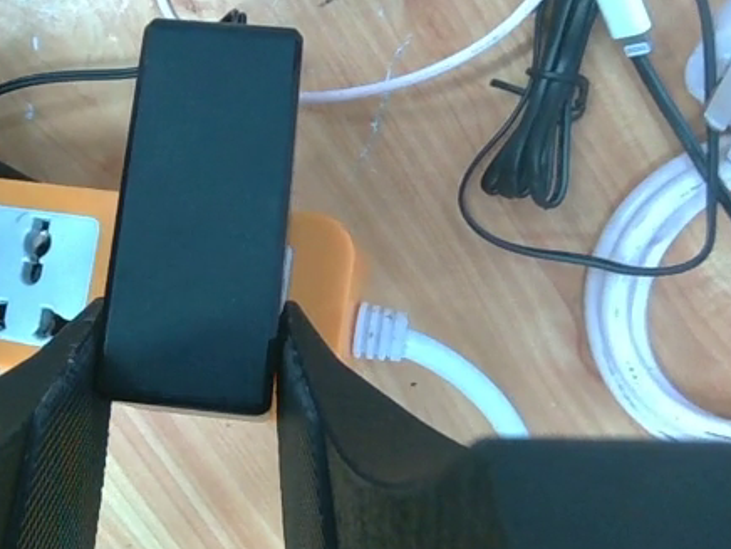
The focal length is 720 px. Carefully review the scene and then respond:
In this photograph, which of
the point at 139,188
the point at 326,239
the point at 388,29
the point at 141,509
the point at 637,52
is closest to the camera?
the point at 141,509

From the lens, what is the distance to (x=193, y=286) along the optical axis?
119mm

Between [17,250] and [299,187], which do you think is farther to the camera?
[299,187]

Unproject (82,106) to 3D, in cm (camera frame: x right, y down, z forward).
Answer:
(-8.6, -5.1, 20.6)

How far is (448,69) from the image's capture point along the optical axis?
18.9 cm

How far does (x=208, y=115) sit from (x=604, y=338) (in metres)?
0.140

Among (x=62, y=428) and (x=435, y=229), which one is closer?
(x=62, y=428)

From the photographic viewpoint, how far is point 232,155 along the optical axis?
122 mm

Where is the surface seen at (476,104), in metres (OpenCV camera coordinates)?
(0.030, -0.048, 0.209)

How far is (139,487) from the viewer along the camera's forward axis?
6.3 cm

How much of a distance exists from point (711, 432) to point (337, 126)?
13.2 cm

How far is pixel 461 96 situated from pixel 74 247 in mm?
114

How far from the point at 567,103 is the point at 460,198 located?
37 millimetres

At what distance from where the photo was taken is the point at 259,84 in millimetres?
123

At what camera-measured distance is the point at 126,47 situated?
7.96 inches

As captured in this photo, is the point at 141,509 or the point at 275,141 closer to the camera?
the point at 141,509

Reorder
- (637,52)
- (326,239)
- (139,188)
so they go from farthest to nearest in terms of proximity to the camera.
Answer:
(637,52) > (326,239) > (139,188)

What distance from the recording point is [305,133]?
21.0 cm

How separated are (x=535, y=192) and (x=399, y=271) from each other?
0.046 m

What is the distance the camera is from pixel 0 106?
0.205 metres

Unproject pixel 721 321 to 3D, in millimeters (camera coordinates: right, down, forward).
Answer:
(98, 12, 227)

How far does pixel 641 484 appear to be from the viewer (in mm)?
38

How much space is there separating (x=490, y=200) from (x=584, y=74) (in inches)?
1.65
